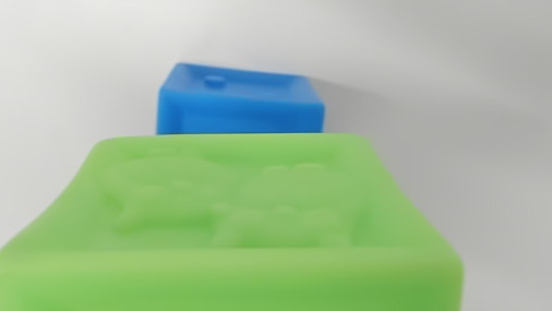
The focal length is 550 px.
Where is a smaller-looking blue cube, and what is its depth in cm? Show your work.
Pixel: (204, 98)
Edges: (159, 98), (319, 98)
Size in pixels = 319 - 159 = 160 px
Actual size ≈ 5.3 cm
Distance from the camera = focal length * actual size / size in pixels = 550 * 5.3 / 160 = 18.2 cm
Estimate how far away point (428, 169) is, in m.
0.24
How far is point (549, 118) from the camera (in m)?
0.23
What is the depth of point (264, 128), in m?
0.18
